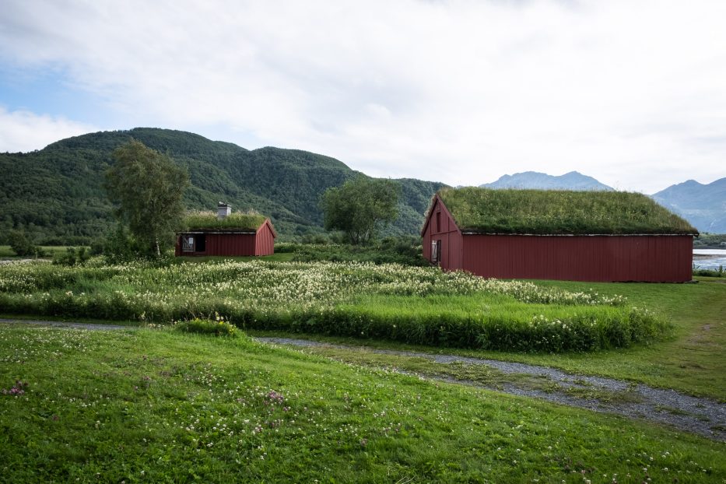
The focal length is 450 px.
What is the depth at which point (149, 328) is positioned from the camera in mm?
15664

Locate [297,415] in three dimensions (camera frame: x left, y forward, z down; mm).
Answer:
(1030, 7164, 2740)

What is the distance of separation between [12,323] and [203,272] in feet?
42.9

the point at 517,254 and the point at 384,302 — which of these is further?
the point at 517,254

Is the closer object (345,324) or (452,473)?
(452,473)

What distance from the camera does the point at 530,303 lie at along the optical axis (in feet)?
64.3

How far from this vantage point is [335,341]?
52.7 feet

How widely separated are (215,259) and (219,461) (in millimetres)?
41085

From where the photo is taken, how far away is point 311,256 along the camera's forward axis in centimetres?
4347

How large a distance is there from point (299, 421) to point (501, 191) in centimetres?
3361

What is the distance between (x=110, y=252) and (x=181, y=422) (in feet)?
135

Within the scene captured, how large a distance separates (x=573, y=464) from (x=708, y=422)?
4.43m

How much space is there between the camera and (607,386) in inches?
424

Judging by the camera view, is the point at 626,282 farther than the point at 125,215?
No

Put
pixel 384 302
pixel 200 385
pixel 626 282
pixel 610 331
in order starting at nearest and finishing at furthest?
pixel 200 385 < pixel 610 331 < pixel 384 302 < pixel 626 282

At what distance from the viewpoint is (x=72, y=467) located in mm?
5219

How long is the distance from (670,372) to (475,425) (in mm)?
7825

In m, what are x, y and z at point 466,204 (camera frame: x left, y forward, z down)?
(-7.93, 34.84, -2.89)

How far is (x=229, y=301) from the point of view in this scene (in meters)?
19.9

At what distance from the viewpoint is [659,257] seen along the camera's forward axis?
3238cm

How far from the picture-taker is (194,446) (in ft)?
19.5

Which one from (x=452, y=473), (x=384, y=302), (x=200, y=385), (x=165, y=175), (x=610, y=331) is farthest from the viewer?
(x=165, y=175)

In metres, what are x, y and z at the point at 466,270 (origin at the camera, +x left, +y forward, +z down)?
(-7.21, 31.70, 1.98)
